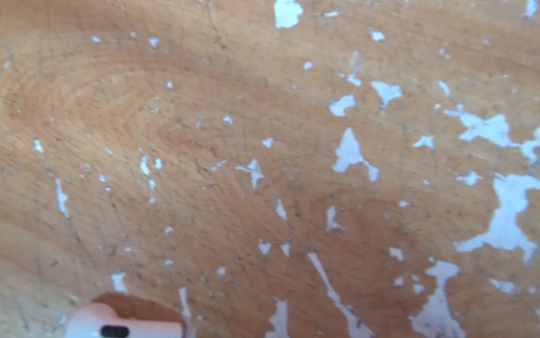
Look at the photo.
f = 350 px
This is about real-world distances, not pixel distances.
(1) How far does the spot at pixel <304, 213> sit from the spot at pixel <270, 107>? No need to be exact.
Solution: My estimate is 35 millimetres.
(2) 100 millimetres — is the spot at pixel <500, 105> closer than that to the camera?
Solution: no
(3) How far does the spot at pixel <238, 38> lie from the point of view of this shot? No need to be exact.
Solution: Roughly 124 millimetres.
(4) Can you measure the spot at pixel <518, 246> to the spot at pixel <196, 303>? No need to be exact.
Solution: I'd say 100 millimetres.
